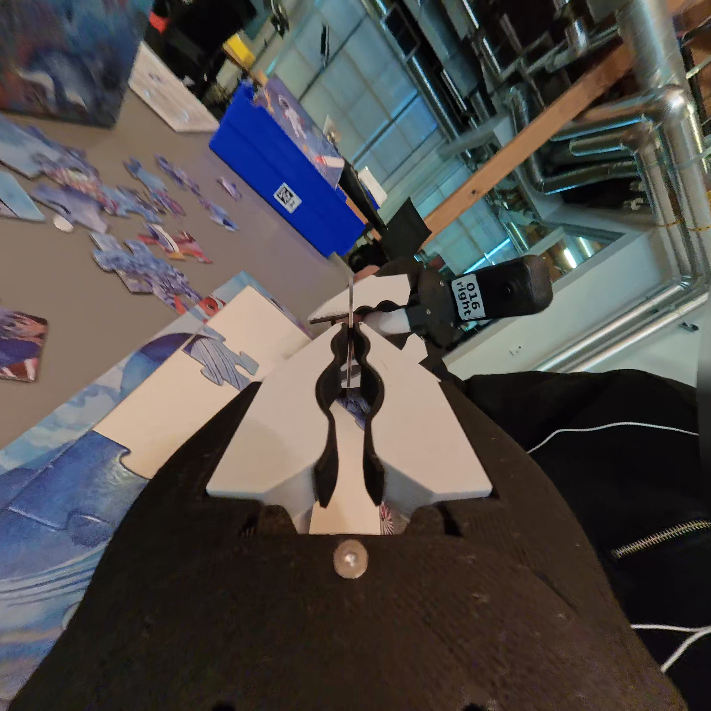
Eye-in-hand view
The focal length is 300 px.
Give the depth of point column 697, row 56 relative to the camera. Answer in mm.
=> Approximately 2085 mm
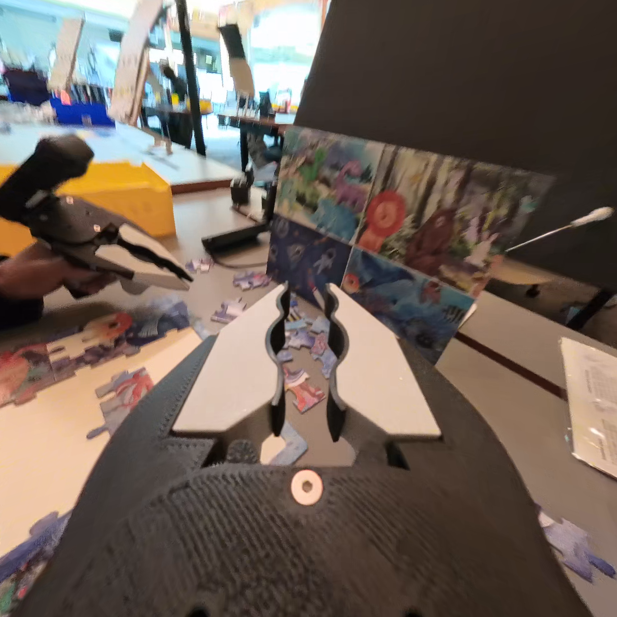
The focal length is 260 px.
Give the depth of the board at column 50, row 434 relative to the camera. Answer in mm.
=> Approximately 228 mm
